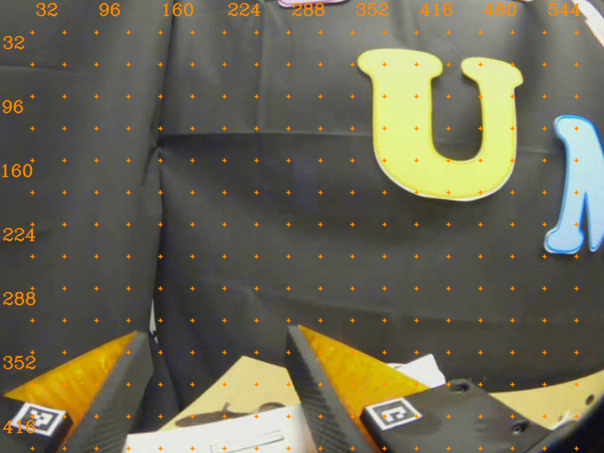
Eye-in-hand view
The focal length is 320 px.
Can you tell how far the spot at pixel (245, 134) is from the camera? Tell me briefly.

67.3 centimeters.

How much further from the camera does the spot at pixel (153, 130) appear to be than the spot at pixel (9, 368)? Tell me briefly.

30.9 centimeters more distance.

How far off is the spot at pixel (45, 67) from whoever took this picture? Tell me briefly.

Maybe 39.4 centimeters.

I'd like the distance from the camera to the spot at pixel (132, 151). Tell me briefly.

Roughly 65.7 centimeters.

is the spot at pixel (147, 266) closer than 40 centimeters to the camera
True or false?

false

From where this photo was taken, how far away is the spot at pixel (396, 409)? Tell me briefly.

Estimated at 8.0 centimeters.

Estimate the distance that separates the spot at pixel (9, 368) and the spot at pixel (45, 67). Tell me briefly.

About 78.8 centimeters apart.

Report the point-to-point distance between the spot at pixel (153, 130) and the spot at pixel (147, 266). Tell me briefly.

Estimated: 42.1 centimeters.

